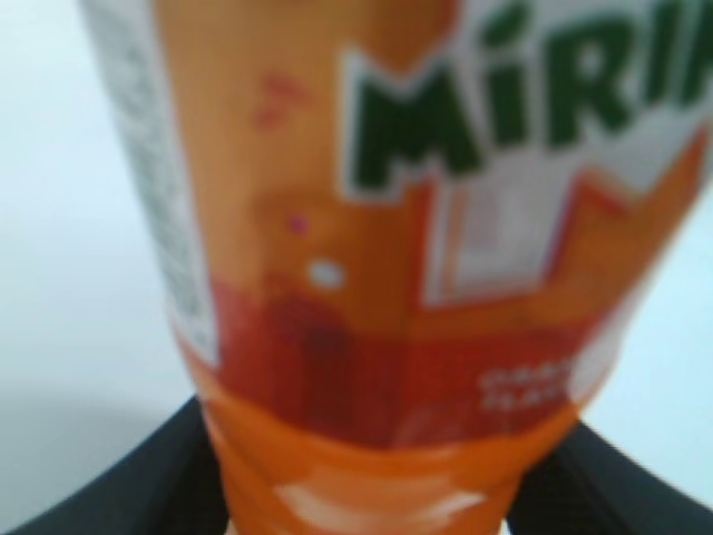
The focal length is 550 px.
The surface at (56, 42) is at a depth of 34.4 centimeters.
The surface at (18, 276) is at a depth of 20.2 centimeters.
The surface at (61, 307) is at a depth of 19.2 centimeters.
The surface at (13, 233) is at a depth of 21.9 centimeters.
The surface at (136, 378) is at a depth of 17.1 centimeters.
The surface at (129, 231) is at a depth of 22.1 centimeters.
